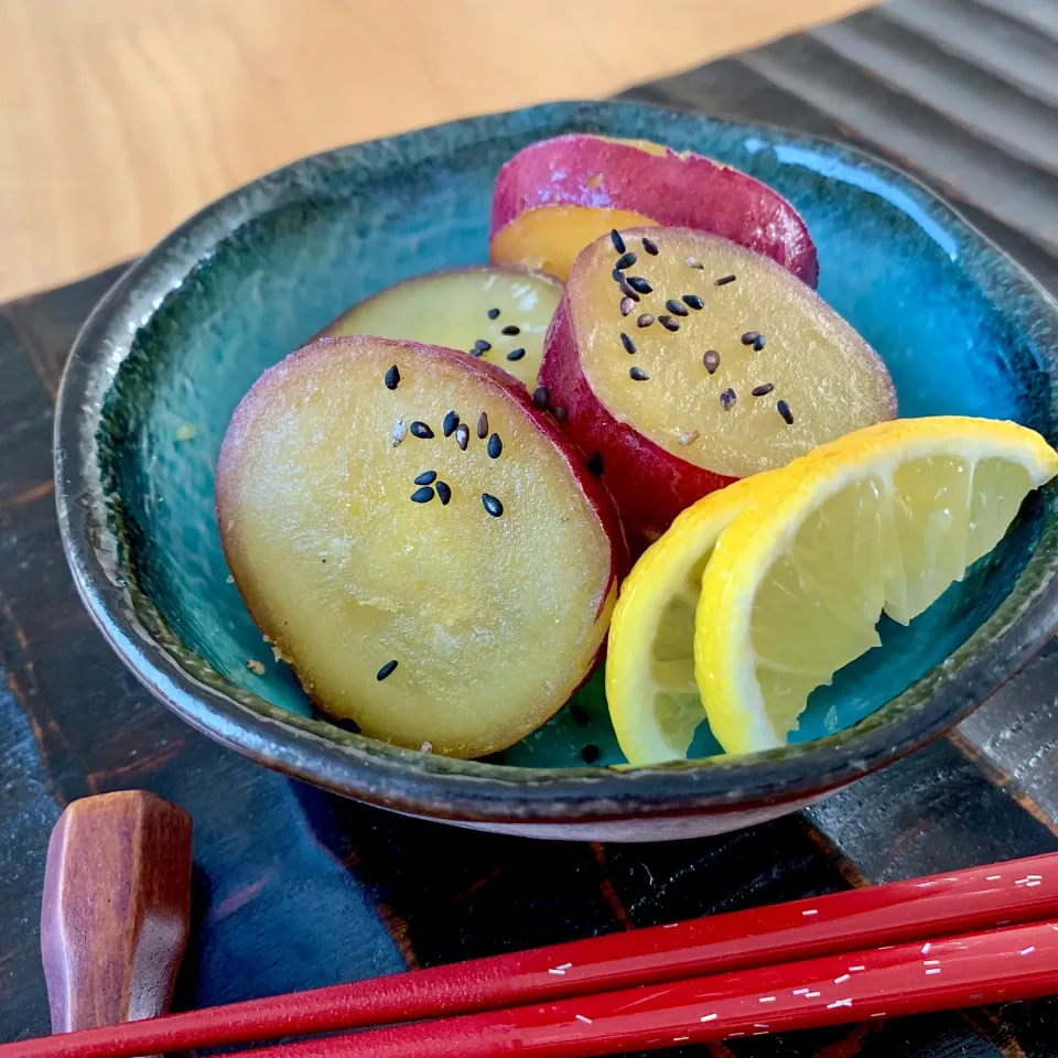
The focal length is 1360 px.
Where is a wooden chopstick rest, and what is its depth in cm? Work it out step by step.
Position in the image: (114, 909)
Edges: (96, 1026), (133, 790)
Apparent size = sqrt((133 - 96)^2 + (1026 - 790)^2) = 239 px
Actual size: about 2.7 cm
Distance from the camera = focal length * actual size / apparent size = 1360 * 2.7 / 239 = 15.4 cm
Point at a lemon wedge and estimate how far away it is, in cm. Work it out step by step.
Position in the image: (668, 629)
Edges: (628, 759), (712, 493)
Apparent size = sqrt((712 - 628)^2 + (759 - 493)^2) = 279 px
Actual size: about 3.1 cm
Distance from the camera = focal length * actual size / apparent size = 1360 * 3.1 / 279 = 15.1 cm
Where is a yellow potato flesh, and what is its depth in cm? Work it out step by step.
Position in the image: (407, 554)
Edges: (265, 379), (552, 710)
Apparent size = sqrt((552 - 265)^2 + (710 - 379)^2) = 438 px
Actual size: about 5.1 cm
Distance from the camera = focal length * actual size / apparent size = 1360 * 5.1 / 438 = 15.8 cm
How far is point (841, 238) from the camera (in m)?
0.199
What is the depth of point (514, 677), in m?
0.155
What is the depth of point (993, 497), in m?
0.156
